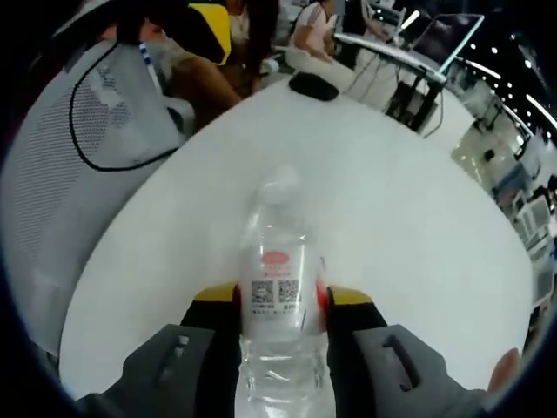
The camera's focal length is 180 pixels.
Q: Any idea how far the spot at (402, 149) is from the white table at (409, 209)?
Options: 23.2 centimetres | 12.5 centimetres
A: 12.5 centimetres
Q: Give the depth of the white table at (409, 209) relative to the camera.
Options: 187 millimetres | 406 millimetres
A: 187 millimetres
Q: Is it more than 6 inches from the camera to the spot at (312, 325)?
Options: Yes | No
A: No
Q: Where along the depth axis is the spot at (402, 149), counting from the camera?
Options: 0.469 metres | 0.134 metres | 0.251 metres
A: 0.251 metres
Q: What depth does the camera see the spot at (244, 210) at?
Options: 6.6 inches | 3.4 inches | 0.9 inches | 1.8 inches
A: 6.6 inches
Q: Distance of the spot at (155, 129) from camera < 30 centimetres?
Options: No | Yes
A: Yes
